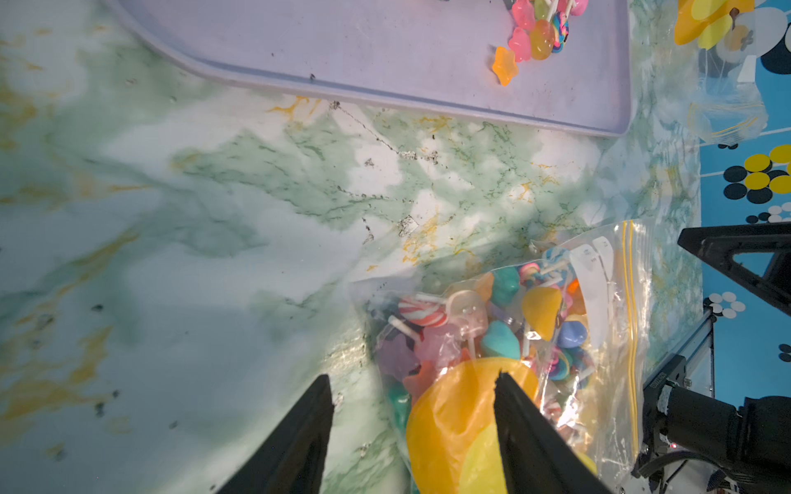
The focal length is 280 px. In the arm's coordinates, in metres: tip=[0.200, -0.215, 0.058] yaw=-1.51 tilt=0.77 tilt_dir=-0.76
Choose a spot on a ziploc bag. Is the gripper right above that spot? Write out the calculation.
Ziploc bag: at (548, 320)
Spot straight below the gripper: (349, 344)
Gap right in the picture ≈ 0.096 m
Gap up in the picture ≈ 0.006 m
Picture right, in the arm's axes = (cos(yaw), sin(yaw)) = (cos(-1.51), sin(-1.51)) = (0.061, -0.998)
Picture up, in the arm's axes = (-sin(yaw), cos(yaw)) = (0.998, 0.061)
Move = gap right · picture right + gap up · picture up = 0.096 · (0.061, -0.998) + 0.006 · (0.998, 0.061) = (0.012, -0.095) m
New position = tip + move = (0.200, -0.215) + (0.012, -0.095) = (0.212, -0.310) m
Distance to move = √(0.012² + (-0.095)²) = 0.096 m
Lined up (within 0.02 m)? 0.096 ≥ 0.02, so no
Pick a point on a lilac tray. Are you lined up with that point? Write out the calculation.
Lilac tray: at (405, 54)
Spot straight below the gripper: (349, 344)
Gap right in the picture ≈ 0.027 m
Gap up in the picture ≈ 0.141 m
Picture right, in the arm's axes = (cos(yaw), sin(yaw)) = (cos(-1.51), sin(-1.51)) = (0.061, -0.998)
Picture up, in the arm's axes = (-sin(yaw), cos(yaw)) = (0.998, 0.061)
Move = gap right · picture right + gap up · picture up = 0.027 · (0.061, -0.998) + 0.141 · (0.998, 0.061) = (0.142, -0.018) m
New position = tip + move = (0.200, -0.215) + (0.142, -0.018) = (0.342, -0.233) m
Distance to move = √(0.142² + (-0.018)²) = 0.143 m
Lined up (within 0.02 m)? 0.143 ≥ 0.02, so no
